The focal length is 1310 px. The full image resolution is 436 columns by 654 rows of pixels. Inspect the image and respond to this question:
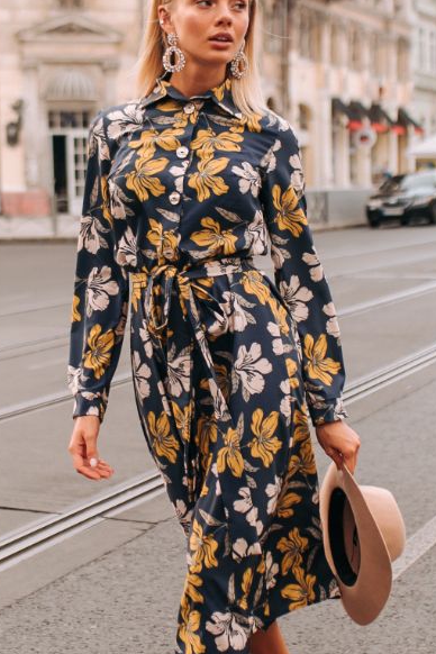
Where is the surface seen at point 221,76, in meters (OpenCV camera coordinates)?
(0.01, -0.53, 2.79)

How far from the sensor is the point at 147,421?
2.84 metres

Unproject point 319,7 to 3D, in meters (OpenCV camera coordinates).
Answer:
(3.63, -11.40, 46.58)

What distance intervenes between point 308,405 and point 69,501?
300 cm

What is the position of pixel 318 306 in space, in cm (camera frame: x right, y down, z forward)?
(22, -5, 286)

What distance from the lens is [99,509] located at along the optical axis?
5.54 m

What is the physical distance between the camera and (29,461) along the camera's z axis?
255 inches

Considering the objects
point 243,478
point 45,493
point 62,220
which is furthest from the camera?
point 62,220

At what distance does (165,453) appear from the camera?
2.81 meters

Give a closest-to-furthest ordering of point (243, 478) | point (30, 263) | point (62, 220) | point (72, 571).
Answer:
1. point (243, 478)
2. point (72, 571)
3. point (30, 263)
4. point (62, 220)

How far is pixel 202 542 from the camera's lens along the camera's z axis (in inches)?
107

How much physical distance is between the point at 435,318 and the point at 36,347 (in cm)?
390

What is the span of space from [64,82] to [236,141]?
31322 mm

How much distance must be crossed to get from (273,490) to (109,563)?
2.16 meters

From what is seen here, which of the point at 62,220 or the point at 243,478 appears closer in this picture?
the point at 243,478

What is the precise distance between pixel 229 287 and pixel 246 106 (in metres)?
0.41

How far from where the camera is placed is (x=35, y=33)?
33.0 metres

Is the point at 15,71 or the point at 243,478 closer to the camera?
the point at 243,478

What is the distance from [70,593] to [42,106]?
29.9m

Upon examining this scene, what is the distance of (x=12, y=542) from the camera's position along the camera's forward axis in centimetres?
506

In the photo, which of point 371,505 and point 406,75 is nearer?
point 371,505

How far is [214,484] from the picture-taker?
2701 millimetres

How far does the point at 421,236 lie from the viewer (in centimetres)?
2724
